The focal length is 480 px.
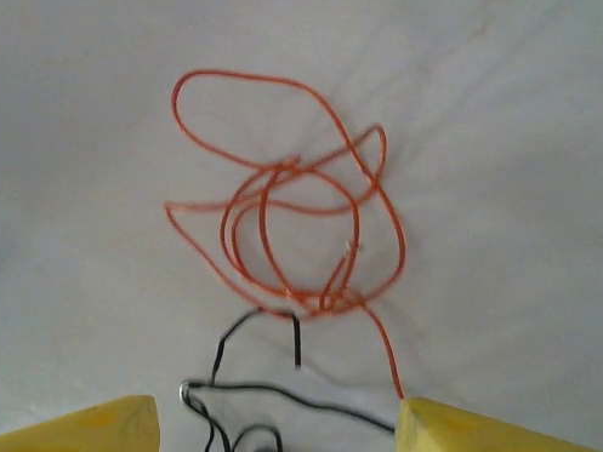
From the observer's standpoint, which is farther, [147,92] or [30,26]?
[30,26]

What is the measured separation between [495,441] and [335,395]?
10.8cm

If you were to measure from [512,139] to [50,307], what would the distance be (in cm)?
22.7

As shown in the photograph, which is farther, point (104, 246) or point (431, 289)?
point (104, 246)

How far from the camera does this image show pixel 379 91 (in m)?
0.16

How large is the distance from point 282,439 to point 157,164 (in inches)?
4.94

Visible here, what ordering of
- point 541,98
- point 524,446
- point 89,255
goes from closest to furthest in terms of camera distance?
1. point 524,446
2. point 541,98
3. point 89,255

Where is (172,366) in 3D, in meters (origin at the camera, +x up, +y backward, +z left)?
(-0.063, -0.208, 0.058)

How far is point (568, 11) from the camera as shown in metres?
0.14

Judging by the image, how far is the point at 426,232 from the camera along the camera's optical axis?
0.517 feet

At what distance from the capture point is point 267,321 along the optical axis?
18.6 centimetres

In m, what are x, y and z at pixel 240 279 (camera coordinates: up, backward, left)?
(-0.021, -0.189, 0.024)

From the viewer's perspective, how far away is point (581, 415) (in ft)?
0.47

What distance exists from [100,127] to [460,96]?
0.508ft

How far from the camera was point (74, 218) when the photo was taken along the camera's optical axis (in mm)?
227

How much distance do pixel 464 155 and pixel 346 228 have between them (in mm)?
45

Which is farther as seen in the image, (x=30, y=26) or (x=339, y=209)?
(x=30, y=26)

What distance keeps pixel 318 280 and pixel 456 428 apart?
0.10m

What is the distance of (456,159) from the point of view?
15.2 centimetres

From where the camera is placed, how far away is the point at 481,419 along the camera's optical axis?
0.08m

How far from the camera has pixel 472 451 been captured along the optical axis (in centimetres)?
7.0

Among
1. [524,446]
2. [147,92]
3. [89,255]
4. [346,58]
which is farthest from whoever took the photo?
[89,255]

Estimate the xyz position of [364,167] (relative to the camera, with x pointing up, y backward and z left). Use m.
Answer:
(0.020, -0.164, -0.021)
